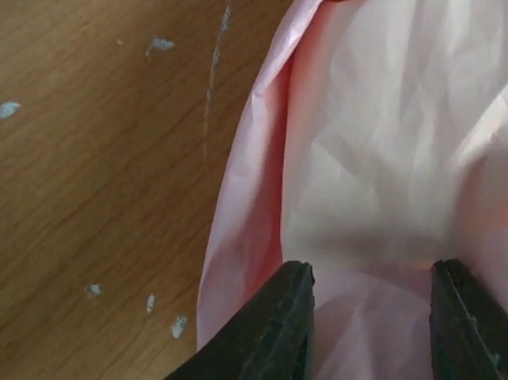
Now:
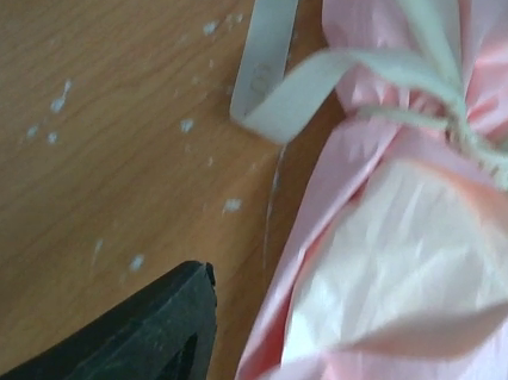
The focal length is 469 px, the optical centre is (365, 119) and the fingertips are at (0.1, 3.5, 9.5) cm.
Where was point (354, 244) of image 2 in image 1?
[368, 73]
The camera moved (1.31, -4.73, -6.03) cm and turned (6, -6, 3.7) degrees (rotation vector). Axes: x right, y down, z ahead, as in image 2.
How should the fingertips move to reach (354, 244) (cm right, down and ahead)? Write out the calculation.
In image 1: (368, 73)
Lens distortion: small
With the camera's turn undone = (368, 73) rotated by (-6, 6, -3.7) degrees = (416, 120)
Parallax in y = 120 - 244 = -124 px
Pixels from centre = 120 - 119 = 1 px
Depth = (focal length * move down - pixels from centre * move ahead) / parallax = (469 * (-4.73) - 1 * (-6.03)) / (-124) = (-2218.37 - (-6.03)) / (-124) = -2212.34 / (-124) = 17.8 cm
Right of the camera = (x - centre x) * depth / focal length = (354 - 365) * 17.8 / 469 = -0.4 cm
Down from the camera = (y - centre y) * depth / focal length = (244 - 119) * 17.8 / 469 = 4.7 cm
From the fingertips = (right, down, depth) - fingertips = (-0.4, 4.7, 17.8) - (0.1, 3.5, 9.5) = (-0.5, 1.2, 8.3) cm
Would the fingertips close on that exact spot? no
